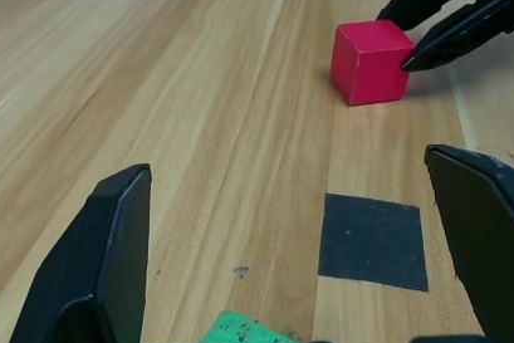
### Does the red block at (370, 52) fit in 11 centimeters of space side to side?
yes

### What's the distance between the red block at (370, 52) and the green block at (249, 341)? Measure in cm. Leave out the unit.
21.1

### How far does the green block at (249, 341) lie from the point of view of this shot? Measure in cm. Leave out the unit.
16.0

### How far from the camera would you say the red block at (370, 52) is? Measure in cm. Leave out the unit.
31.0

